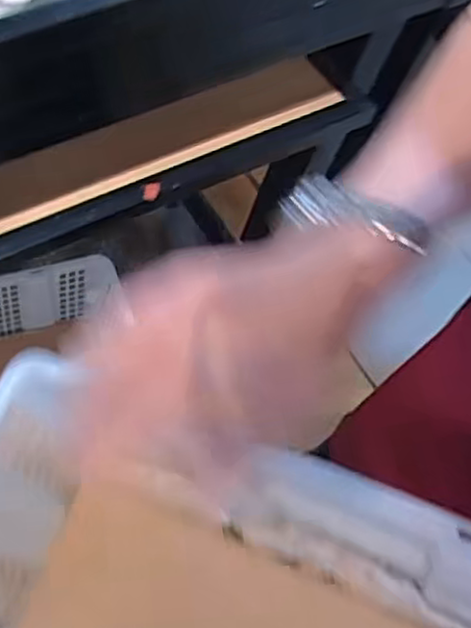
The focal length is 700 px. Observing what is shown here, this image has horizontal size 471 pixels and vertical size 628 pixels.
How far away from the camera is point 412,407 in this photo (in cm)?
48.8

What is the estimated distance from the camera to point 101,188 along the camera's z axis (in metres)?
0.628

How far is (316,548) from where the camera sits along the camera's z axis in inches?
21.11

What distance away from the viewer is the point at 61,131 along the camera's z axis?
501 millimetres

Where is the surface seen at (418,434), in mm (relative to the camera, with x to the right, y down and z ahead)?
(112, 75, 488)

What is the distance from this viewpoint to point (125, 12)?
0.430 meters

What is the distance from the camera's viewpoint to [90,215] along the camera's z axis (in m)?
0.611

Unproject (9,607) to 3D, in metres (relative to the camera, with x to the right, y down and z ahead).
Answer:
(-0.186, 0.236, 0.555)

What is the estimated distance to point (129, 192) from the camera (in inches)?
24.81

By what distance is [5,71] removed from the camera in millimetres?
411

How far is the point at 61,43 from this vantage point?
1.373 feet

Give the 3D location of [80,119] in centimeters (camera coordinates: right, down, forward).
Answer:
(-11.8, -14.6, 50.0)
